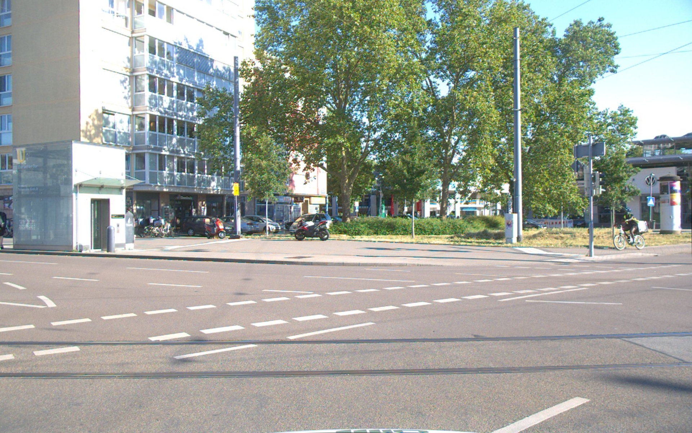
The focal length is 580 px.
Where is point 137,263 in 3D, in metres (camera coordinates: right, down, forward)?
(-6.86, 1.53, 18.69)

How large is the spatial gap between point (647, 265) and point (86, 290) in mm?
15135

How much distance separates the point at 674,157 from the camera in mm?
64419

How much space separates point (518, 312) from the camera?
879 cm

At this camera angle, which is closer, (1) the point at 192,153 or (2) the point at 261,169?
(2) the point at 261,169

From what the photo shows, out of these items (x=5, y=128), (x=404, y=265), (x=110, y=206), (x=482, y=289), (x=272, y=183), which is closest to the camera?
(x=482, y=289)

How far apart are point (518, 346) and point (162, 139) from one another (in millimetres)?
41184

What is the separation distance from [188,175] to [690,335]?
4305cm

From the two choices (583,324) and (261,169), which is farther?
(261,169)

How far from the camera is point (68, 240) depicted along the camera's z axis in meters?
23.3

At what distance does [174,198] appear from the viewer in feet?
154

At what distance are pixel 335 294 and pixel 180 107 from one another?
3855cm

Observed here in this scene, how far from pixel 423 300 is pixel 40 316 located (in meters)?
6.07

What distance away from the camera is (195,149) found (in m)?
47.2

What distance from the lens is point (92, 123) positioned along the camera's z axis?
128 ft

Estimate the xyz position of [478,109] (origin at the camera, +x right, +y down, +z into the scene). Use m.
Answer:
(8.07, -6.30, 37.07)

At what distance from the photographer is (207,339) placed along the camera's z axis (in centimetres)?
727

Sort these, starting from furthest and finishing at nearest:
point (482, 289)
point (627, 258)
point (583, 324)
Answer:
point (627, 258)
point (482, 289)
point (583, 324)

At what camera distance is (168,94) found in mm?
45310

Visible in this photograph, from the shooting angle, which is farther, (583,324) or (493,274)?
(493,274)

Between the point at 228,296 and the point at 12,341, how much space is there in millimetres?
3821

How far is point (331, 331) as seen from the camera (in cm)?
752

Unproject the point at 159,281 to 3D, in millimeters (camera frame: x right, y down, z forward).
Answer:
(-4289, 1467, 12984)
